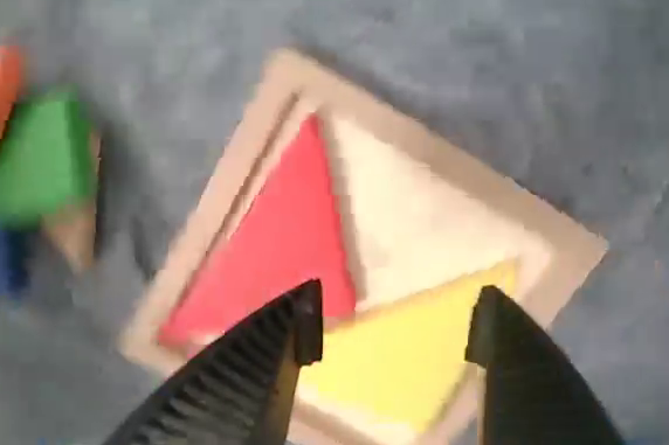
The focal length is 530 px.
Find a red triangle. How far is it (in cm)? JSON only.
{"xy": [287, 242], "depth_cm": 17.3}
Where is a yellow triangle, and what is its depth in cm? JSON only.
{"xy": [391, 368], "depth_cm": 18.9}
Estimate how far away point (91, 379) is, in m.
0.196
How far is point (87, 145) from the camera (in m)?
0.162
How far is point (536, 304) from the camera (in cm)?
18.0
